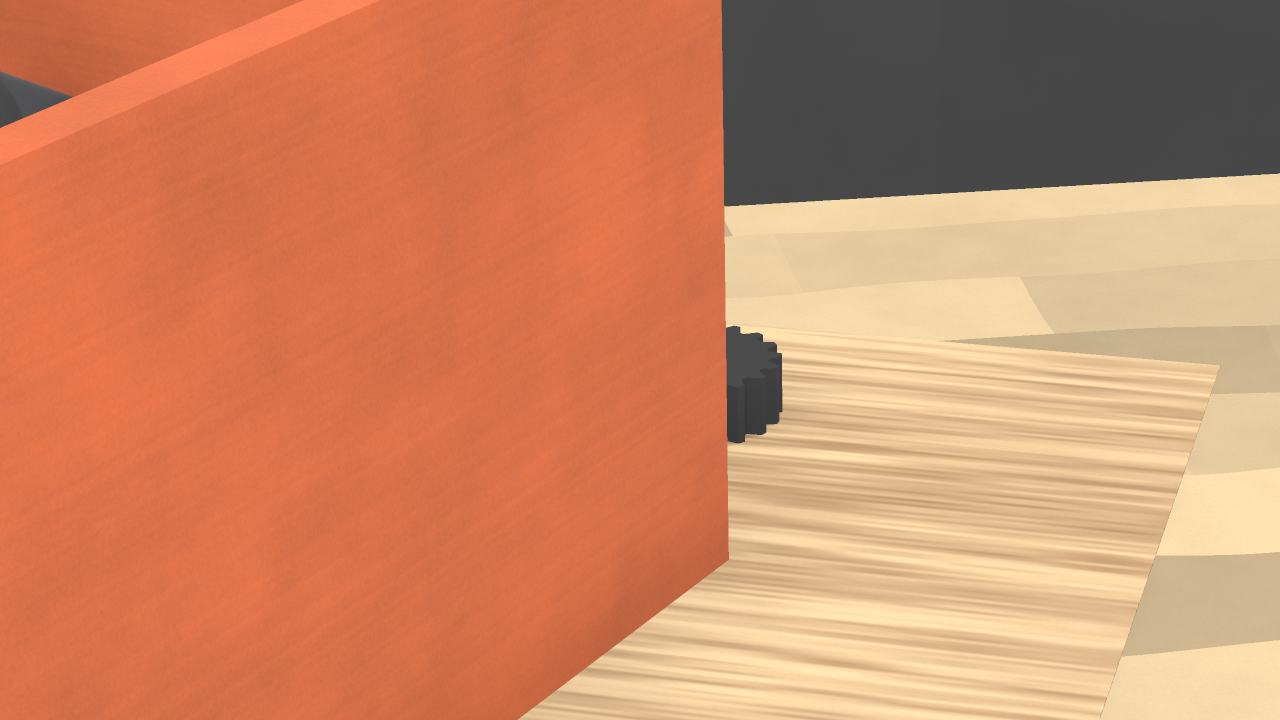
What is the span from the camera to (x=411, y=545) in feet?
2.266

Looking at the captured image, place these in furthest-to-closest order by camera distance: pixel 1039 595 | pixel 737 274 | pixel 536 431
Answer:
pixel 737 274 > pixel 1039 595 > pixel 536 431

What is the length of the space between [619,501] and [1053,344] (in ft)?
0.689

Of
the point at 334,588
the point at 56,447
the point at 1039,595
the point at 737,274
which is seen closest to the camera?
the point at 56,447

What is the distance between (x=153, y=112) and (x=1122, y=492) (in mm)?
328

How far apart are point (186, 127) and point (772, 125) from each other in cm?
76.4

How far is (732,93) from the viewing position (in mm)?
1347

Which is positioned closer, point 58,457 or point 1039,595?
point 58,457

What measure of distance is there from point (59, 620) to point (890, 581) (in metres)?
0.256

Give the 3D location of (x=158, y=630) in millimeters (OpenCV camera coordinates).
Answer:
(-87, 49, 623)

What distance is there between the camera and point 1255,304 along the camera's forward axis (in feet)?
3.134

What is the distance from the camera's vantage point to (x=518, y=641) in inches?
28.89

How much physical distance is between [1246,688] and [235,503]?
238 mm

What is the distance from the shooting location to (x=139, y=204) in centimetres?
59.6

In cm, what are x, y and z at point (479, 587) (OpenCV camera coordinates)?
(-3.3, 4.7, 71.6)

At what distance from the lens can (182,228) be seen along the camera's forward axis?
60.7 cm

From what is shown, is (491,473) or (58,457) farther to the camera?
(491,473)

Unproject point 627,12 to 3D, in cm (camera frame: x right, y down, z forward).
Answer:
(-0.3, -7.3, 72.5)

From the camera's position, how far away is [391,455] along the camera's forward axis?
67.8 centimetres

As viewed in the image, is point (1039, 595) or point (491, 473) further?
point (1039, 595)

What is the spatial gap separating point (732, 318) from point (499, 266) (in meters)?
0.260

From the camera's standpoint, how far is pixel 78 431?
1.945ft

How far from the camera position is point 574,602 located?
2.465ft
